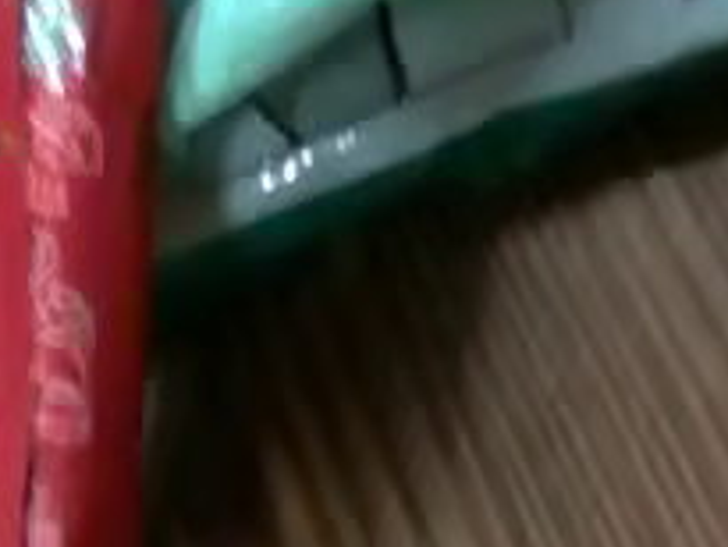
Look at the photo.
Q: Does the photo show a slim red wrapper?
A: yes
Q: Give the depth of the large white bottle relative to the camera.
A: I can't see the large white bottle here.
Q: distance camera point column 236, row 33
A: Roughly 9.4 cm from the viewpoint.
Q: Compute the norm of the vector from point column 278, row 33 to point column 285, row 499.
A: Close to 5.1 cm.
